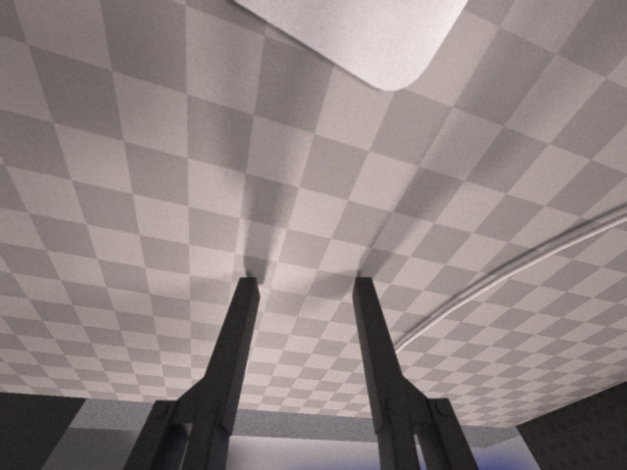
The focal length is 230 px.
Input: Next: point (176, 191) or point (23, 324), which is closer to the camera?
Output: Point (176, 191)
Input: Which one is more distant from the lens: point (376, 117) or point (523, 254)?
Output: Point (523, 254)
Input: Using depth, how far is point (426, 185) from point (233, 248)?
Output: 96 millimetres
